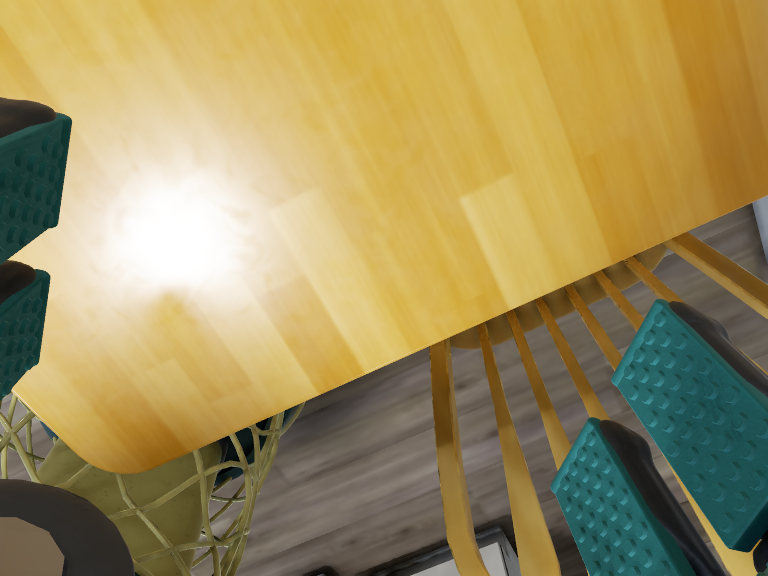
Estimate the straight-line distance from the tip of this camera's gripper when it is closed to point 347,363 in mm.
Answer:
461

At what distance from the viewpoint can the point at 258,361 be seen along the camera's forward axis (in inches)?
22.83

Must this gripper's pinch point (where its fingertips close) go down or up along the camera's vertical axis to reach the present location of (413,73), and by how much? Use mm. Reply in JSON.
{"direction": "up", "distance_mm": 166}

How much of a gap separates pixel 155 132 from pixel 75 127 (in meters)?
0.059

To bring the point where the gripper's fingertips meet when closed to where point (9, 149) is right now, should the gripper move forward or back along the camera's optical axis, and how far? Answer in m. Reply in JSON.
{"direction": "back", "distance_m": 0.038}

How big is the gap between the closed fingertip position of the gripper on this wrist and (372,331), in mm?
444

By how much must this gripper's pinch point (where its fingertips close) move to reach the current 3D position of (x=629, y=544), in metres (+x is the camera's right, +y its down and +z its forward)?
(0.051, 0.038, -0.013)

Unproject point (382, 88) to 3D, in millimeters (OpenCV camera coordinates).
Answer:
(-1, -148, 484)

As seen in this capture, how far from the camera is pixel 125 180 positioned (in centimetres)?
50.5

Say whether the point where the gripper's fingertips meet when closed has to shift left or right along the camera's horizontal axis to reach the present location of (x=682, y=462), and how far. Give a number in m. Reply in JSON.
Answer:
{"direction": "right", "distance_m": 0.058}

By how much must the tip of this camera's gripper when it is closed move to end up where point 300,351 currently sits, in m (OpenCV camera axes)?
(-0.067, 0.048, 0.449)

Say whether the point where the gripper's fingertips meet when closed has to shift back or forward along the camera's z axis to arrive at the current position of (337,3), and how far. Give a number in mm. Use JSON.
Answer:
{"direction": "forward", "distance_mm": 329}

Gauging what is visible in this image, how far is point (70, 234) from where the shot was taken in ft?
1.711

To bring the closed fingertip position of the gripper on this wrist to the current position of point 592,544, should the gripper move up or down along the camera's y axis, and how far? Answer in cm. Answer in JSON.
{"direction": "down", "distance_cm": 4.2}

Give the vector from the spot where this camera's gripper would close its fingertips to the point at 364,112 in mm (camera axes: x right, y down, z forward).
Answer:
(-8, -141, 362)

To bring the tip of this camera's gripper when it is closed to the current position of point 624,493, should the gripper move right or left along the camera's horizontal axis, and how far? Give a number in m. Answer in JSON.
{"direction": "right", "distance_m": 0.052}

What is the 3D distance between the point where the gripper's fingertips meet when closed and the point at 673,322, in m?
0.062

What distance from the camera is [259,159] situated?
1.648 feet

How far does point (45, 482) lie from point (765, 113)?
1.097 metres

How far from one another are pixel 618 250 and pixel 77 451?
20.68 inches
